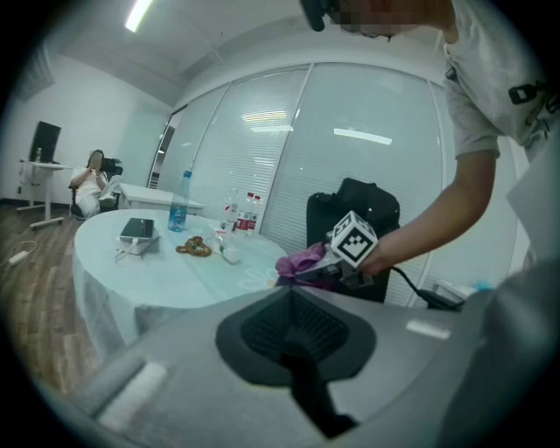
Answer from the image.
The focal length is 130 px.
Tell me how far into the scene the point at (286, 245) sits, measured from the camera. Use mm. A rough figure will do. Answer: Approximately 872 millimeters
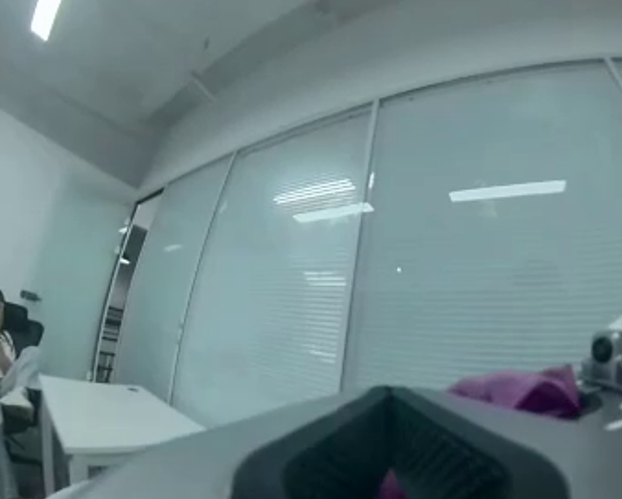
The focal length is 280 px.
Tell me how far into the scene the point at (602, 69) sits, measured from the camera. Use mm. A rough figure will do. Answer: Approximately 633 millimeters
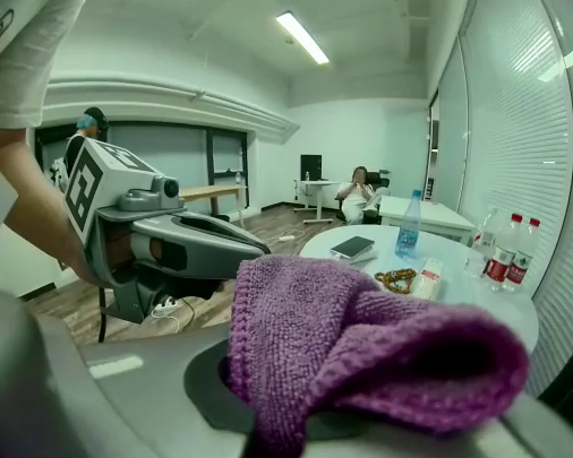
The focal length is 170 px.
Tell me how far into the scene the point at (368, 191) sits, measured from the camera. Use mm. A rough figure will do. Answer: Approximately 2013 millimeters
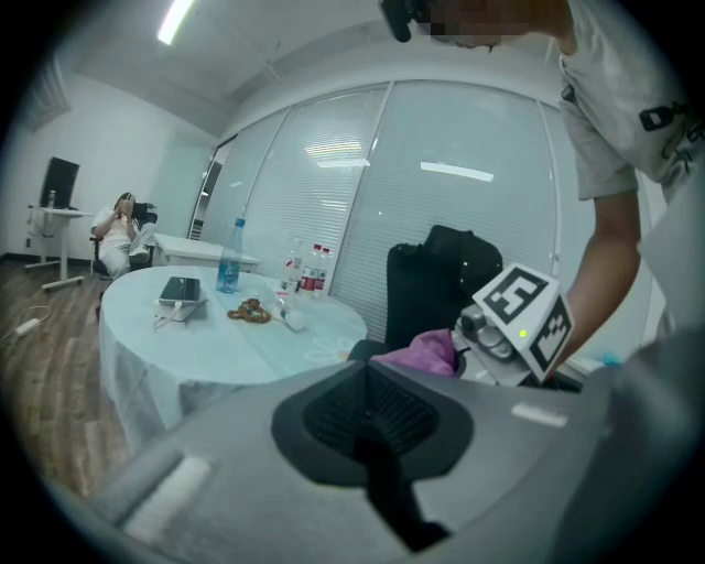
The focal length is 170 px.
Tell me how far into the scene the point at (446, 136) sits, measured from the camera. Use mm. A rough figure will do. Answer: Approximately 726 millimeters
